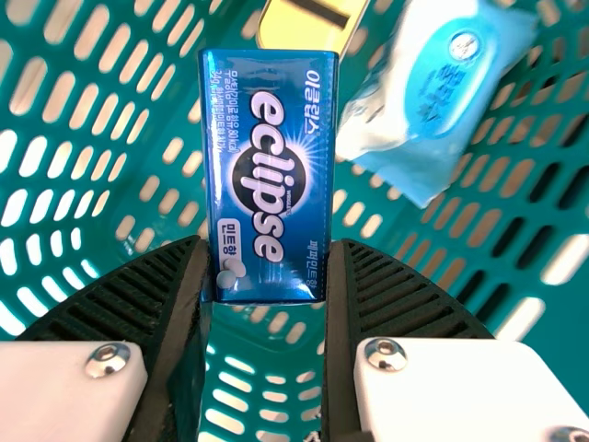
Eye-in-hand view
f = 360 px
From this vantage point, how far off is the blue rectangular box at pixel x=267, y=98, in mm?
The blue rectangular box at pixel x=267, y=98 sits about 104 millimetres away.
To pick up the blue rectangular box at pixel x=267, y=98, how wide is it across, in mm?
I'd put it at 38 millimetres.
